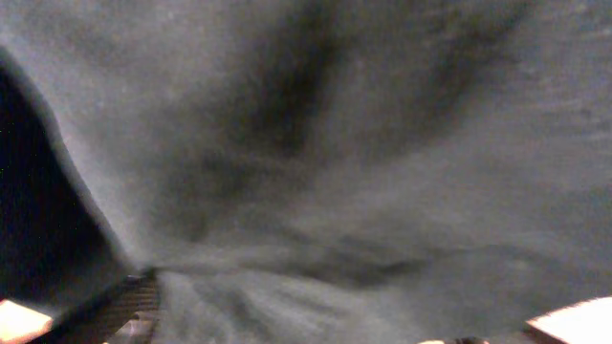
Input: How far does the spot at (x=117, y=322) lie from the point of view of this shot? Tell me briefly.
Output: The depth of the spot at (x=117, y=322) is 0.07 m.
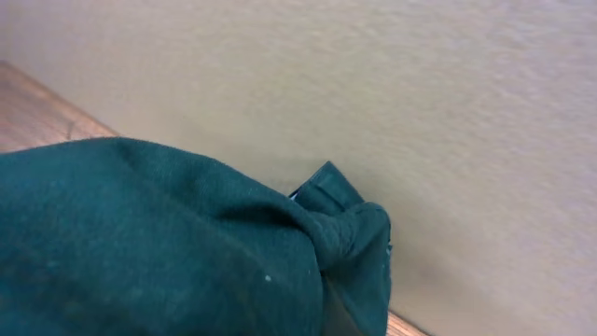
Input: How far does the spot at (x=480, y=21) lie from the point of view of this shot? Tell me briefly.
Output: The depth of the spot at (x=480, y=21) is 0.12 m.
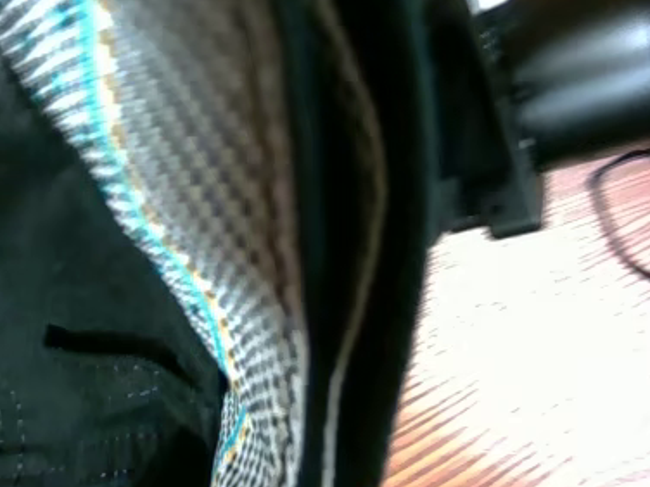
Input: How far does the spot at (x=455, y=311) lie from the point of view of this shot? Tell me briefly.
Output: The depth of the spot at (x=455, y=311) is 0.27 m.
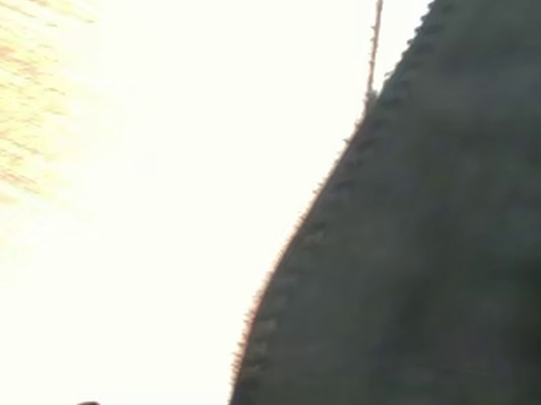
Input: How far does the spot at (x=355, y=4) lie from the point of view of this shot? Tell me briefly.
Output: The depth of the spot at (x=355, y=4) is 0.11 m.
